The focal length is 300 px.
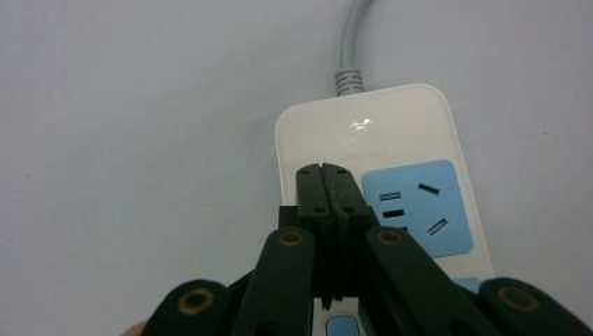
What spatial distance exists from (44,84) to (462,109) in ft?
0.795

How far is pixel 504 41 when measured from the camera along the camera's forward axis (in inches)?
6.04

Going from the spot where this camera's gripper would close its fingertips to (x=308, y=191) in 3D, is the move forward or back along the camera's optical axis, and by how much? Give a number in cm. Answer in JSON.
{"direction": "back", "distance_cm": 2.7}

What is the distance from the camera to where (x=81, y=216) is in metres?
0.164

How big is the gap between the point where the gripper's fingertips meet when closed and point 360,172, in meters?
0.017

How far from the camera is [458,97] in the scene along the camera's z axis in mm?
150

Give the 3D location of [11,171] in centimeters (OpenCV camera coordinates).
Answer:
(-16.6, 0.2, 17.6)

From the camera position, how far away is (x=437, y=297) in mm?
54

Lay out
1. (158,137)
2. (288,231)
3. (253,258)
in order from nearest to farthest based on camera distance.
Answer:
1. (288,231)
2. (253,258)
3. (158,137)

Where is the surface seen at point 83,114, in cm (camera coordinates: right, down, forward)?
(-12.6, -3.2, 17.8)

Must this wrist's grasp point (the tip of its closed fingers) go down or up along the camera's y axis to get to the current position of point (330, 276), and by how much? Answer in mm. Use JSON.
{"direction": "down", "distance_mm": 21}

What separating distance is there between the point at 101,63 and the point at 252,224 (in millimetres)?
138

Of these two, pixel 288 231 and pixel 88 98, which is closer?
pixel 288 231

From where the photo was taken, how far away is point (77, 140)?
174mm

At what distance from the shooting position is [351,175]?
10.9 centimetres

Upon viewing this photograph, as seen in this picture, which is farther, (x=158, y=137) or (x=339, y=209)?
(x=158, y=137)

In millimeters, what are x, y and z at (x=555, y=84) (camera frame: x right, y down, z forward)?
(125, -40, 145)

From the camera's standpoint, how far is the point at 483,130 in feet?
0.476

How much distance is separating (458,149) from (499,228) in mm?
48

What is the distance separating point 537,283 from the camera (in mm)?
128

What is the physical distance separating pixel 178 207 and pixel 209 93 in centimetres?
6.5

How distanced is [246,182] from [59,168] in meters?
0.112

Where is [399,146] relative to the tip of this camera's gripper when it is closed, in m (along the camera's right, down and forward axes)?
(0.031, -0.016, 0.005)

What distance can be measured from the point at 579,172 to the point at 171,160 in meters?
0.197

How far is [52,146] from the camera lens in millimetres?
176

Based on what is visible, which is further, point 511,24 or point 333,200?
point 511,24

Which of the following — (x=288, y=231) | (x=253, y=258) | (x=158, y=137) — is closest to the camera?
(x=288, y=231)
